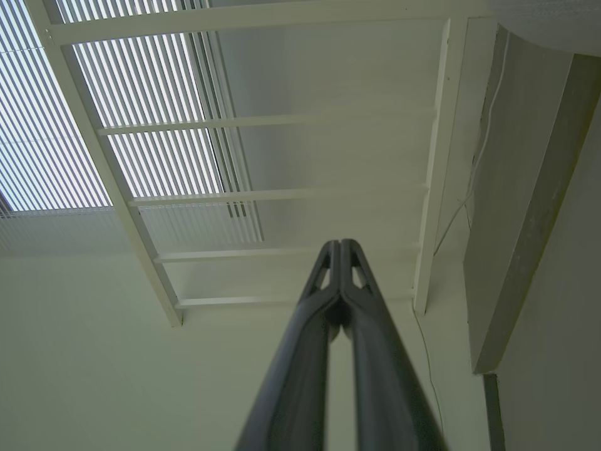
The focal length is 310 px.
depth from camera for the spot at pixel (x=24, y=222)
131.5 cm
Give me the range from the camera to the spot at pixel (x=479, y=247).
86.5 cm
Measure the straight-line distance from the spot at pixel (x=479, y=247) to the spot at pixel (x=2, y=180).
174.3 cm
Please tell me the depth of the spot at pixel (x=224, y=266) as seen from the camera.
111.7 cm
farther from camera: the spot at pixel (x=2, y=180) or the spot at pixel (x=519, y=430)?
The spot at pixel (x=2, y=180)
